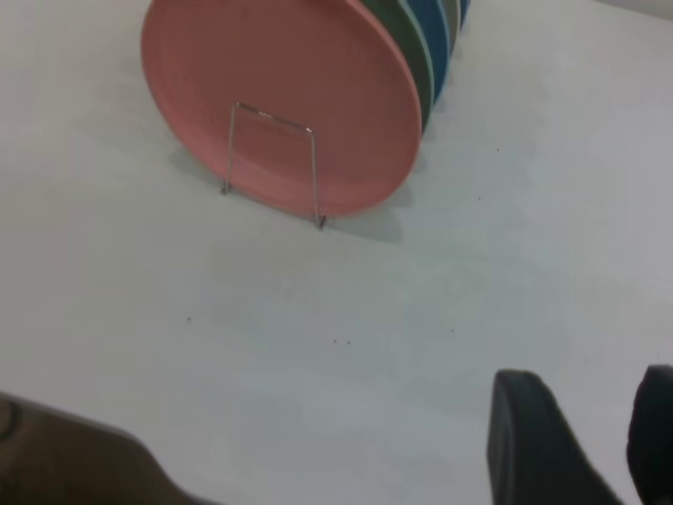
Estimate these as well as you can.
more distant: pixel column 440, row 363 or pixel column 645, row 211: pixel column 645, row 211
spatial distance pixel column 546, row 64 to pixel column 489, row 344: 12.4 inches
pixel column 401, row 210 distance to camera: 20.6 inches
